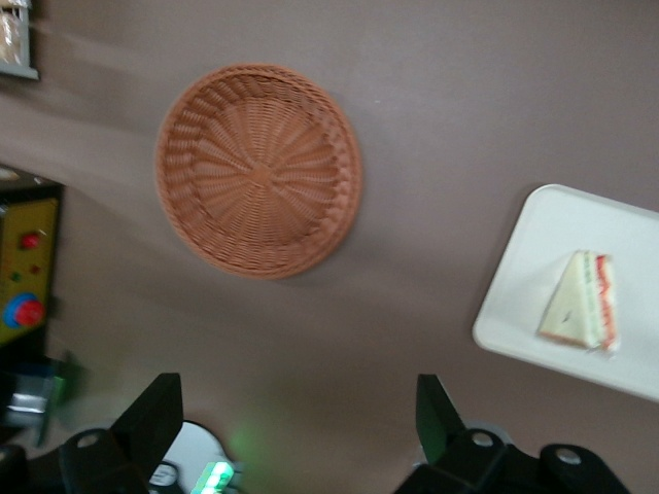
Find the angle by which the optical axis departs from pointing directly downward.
~15°
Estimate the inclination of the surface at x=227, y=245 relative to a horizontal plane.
~47°
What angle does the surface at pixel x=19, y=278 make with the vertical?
~1°
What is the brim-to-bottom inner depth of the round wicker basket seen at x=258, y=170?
~0.044 metres
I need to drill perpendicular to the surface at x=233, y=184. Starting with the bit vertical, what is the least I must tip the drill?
~2°
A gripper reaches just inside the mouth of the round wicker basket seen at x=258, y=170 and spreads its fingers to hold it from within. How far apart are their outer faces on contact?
~0.276 metres
